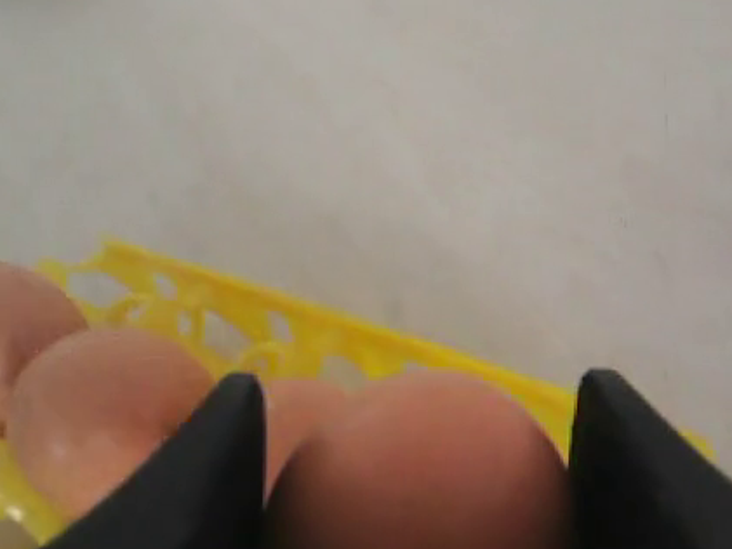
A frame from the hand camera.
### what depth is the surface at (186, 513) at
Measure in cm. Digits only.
8.9

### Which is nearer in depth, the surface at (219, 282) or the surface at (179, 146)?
surface at (219, 282)

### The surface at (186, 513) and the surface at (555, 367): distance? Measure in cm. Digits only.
16.8

